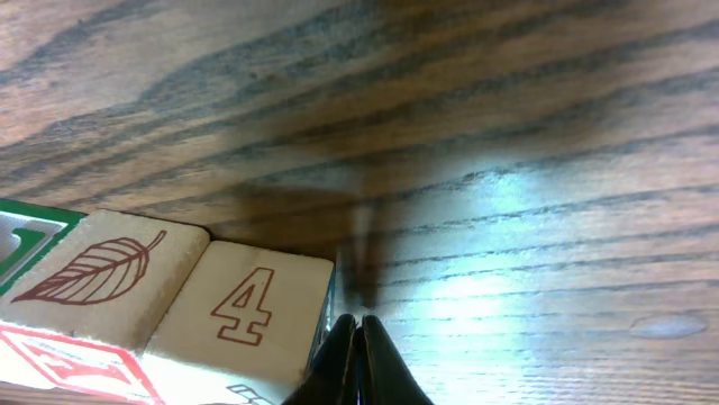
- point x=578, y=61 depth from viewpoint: 5.1 cm
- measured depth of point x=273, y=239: 8.6 cm
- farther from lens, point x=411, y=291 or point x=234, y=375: point x=411, y=291
